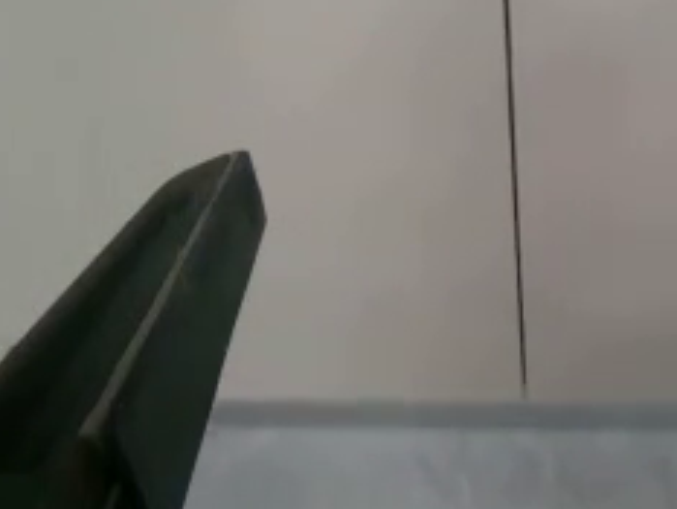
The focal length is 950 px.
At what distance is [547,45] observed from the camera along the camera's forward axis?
1.507 ft

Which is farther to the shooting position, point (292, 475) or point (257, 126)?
point (292, 475)

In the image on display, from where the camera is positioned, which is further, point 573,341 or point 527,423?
point 527,423

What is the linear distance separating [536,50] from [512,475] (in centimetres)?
40.2

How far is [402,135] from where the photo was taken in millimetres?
515

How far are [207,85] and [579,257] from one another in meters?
0.234

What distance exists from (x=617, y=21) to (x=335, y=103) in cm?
15.4

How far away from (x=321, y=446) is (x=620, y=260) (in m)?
0.340

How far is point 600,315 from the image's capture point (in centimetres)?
59.2

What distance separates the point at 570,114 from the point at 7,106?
0.303m

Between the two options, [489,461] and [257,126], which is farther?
[489,461]

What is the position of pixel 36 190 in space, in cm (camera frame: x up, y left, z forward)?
(3.8, 17.0, 59.5)

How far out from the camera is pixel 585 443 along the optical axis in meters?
0.752

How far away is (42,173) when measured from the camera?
23.02 inches

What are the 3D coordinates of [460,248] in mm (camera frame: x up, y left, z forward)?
(4, -75, 568)

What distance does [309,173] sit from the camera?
1.795ft

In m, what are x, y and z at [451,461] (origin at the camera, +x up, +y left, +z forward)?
(-0.166, -0.094, 0.766)

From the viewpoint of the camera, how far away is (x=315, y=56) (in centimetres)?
49.0

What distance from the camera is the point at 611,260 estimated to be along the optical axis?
1.828 feet

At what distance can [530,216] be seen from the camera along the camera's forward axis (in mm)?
542

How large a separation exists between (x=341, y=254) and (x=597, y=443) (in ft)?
0.996
